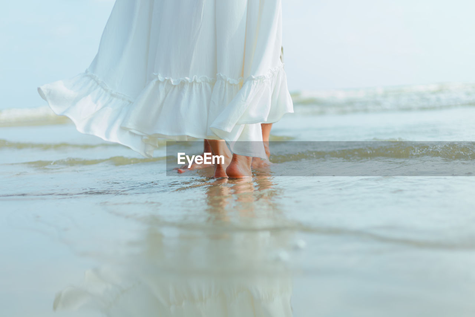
Question: Please tell me the depth of the ruffled dress hem as seen from the camera. Measure in feet. Reply in plain English.
Answer: The z-distance from the camera to the ruffled dress hem is 4.4 feet.

Question: How long is the ruffled dress hem, measured along its longest visible side? Measure in feet. Reply in plain English.
Answer: The length of the ruffled dress hem is about 2.2 feet.

